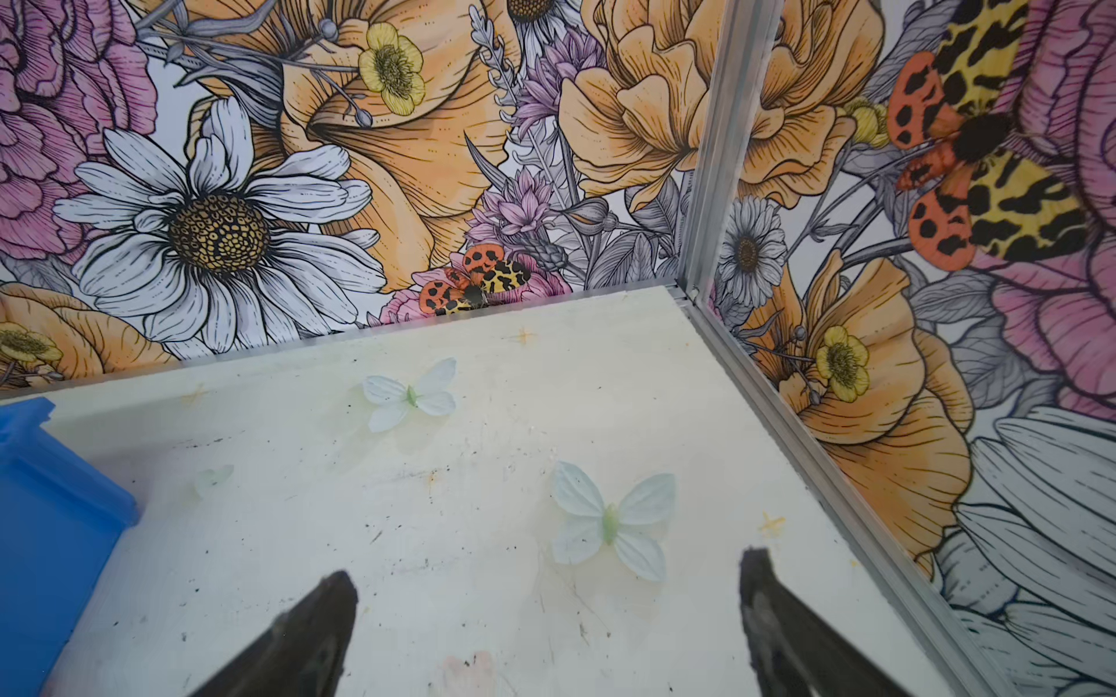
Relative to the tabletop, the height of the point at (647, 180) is 11.9 cm.
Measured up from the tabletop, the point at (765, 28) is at 25.2 cm.
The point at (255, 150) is 19.9 cm above the tabletop.
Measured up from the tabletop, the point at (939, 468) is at 3.5 cm.
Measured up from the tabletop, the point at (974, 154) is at 21.1 cm.
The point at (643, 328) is 0.0 cm above the tabletop.
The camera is 30.3 cm above the tabletop.
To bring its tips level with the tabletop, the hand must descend 20.2 cm.
